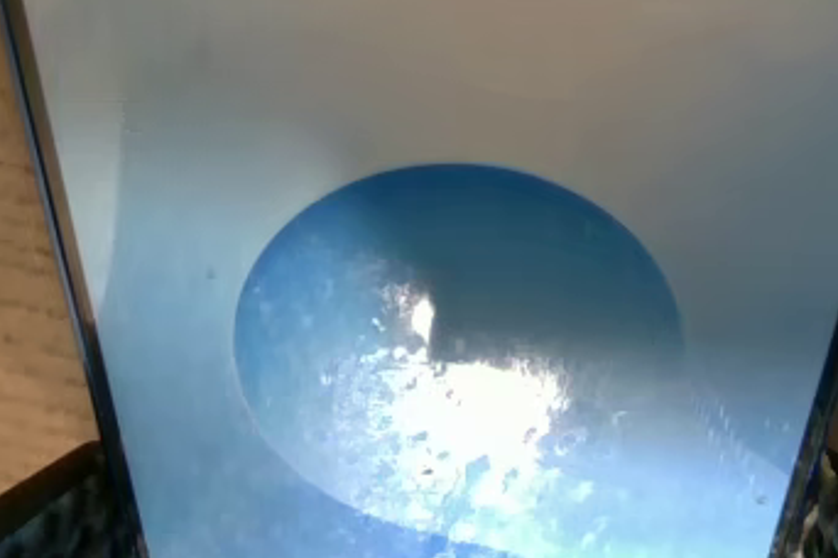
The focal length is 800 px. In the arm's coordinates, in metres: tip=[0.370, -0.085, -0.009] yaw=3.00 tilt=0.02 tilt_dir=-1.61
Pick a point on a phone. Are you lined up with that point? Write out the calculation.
Phone: at (469, 263)
Where the gripper would land: (454, 492)
Offset right in the picture ≈ 0.001 m
Offset up in the picture ≈ 0.035 m
Picture right, in the arm's axes = (cos(yaw), sin(yaw)) = (cos(3.00), sin(3.00)) = (-0.990, 0.141)
Picture up, in the arm's axes = (-sin(yaw), cos(yaw)) = (-0.141, -0.990)
Move = offset right × picture right + offset up × picture up = 0.001 × (-0.990, 0.141) + 0.035 × (-0.141, -0.990) = (-0.006, -0.035) m
New position = tip + move = (0.370, -0.085) + (-0.006, -0.035) = (0.364, -0.120) m
Length of the move = √((-0.006)² + (-0.035)²) = 0.036 m
Lined up (within 0.02 m)? 0.036 ≥ 0.02, so no
